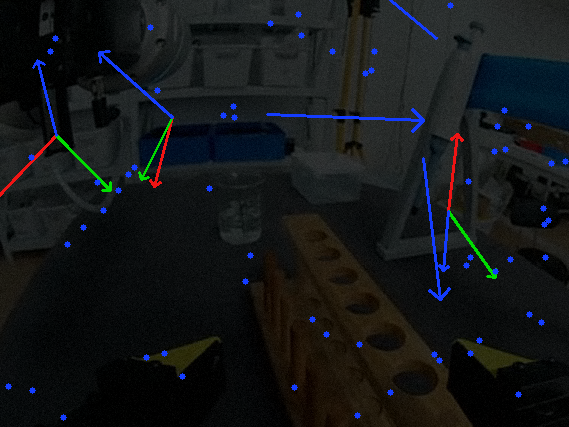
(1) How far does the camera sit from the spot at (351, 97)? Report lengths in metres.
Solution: Roughly 2.20 metres
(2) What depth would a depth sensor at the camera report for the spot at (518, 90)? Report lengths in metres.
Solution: Roughly 0.22 metres
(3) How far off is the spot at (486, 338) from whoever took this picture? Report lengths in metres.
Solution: Roughly 0.24 metres
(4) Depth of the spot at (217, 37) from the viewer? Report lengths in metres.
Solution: Roughly 1.85 metres
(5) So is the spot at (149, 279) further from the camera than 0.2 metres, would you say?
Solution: Yep
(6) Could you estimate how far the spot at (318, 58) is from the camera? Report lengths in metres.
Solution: Roughly 1.99 metres
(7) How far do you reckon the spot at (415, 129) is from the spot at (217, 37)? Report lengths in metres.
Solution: Roughly 1.81 metres
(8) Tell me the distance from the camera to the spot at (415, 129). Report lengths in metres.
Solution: Roughly 2.58 metres
